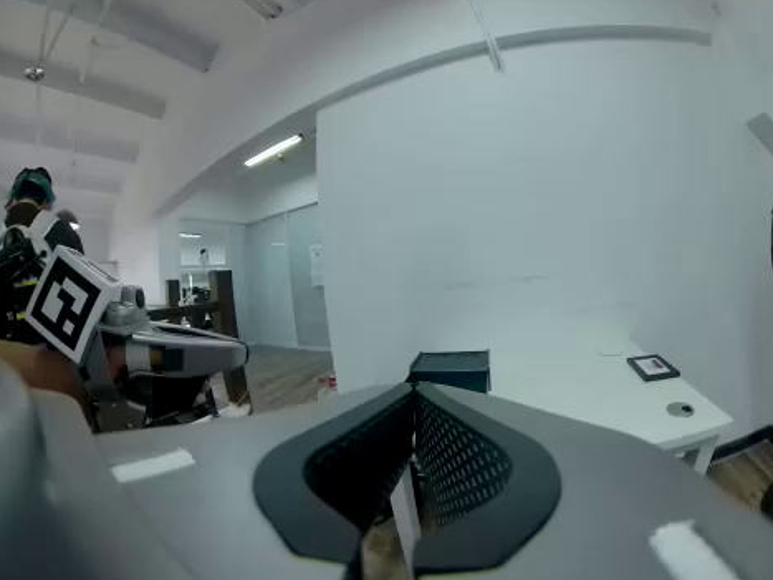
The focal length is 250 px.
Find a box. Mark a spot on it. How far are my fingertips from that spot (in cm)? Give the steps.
Where the fingertips would meet: at (403, 384), depth: about 10.7 cm
Box: at (451, 372), depth: about 68.7 cm
Forward = object depth - fingertip depth = 68.7 - 10.7 = 58.0 cm
Right of the fingertips: about 9.9 cm
Down from the fingertips: about 25.2 cm
Distance = sqrt(forward^2 + right^2 + down^2) = sqrt(58.0^2 + 9.9^2 + 25.2^2) = 64.0 cm
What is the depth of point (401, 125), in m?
1.072
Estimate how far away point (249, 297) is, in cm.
414.7
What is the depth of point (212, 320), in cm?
166.7
